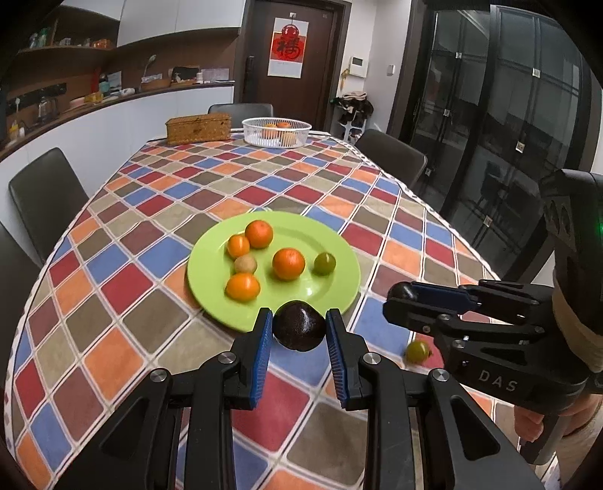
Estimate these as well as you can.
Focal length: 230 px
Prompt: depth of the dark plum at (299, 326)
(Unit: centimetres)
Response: Approx. 11.4 cm

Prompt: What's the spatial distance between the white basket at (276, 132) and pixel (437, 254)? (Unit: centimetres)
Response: Approx. 63.5 cm

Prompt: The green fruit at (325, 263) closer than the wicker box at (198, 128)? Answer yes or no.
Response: Yes

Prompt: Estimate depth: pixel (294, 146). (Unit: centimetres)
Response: Approx. 75.5 cm

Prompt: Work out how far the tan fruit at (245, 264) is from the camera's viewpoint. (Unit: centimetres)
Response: Approx. 27.2 cm

